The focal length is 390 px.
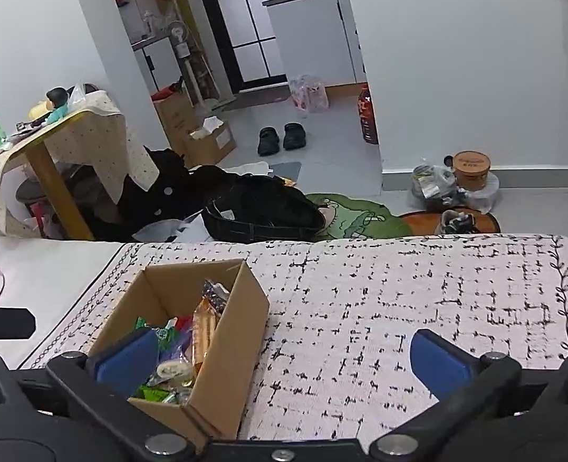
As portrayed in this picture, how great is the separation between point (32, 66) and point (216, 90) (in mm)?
1840

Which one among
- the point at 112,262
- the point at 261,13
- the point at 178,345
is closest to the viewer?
the point at 178,345

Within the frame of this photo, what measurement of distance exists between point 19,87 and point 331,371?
1.93 meters

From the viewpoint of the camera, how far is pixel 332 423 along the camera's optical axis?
344 mm

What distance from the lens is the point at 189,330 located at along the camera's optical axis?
443mm

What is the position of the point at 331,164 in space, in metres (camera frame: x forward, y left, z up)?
(1.786, -0.220, 0.306)

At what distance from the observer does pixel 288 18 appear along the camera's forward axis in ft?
7.58

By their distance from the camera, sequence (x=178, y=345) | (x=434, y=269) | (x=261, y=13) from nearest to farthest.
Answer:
(x=178, y=345), (x=434, y=269), (x=261, y=13)

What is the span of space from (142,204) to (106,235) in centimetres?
23.1

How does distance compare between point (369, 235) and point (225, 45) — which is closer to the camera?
point (369, 235)

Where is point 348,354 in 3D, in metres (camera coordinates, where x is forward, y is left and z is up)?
(0.406, -0.069, -0.133)

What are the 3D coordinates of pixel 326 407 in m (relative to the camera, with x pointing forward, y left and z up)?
(0.361, -0.042, -0.174)

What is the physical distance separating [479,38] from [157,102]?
5.264 ft

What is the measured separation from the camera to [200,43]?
118.23 inches

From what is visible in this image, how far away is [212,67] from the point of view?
10.303 ft

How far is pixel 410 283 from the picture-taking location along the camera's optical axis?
45.5cm

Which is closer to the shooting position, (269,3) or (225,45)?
(269,3)

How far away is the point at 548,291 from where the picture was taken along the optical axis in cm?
36.1

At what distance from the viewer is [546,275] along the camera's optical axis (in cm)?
37.8

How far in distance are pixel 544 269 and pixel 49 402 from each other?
475 millimetres

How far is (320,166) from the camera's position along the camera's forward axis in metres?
1.79

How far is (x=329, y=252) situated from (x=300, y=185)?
3.833 ft

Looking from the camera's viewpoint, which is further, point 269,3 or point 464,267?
point 269,3
